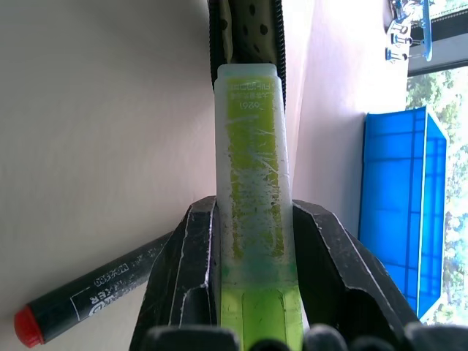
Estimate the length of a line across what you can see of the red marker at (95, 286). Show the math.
Real span ≈ 1.7 cm
Edge pixels: (89, 273), (105, 305)
Span in the image = √((105 − 89)² + (305 − 273)²) = 36 px
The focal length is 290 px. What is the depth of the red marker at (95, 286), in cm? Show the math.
Distance from the camera = focal length × real span ÷ span in the image = 290 × 1.7 ÷ 36 = 13.7 cm
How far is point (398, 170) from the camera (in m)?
0.377
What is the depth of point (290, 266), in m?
0.081
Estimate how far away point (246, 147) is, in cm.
9.1
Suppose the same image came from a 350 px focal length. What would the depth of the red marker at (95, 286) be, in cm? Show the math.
Distance from the camera = focal length × real span ÷ span in the image = 350 × 1.7 ÷ 36 = 16.5 cm
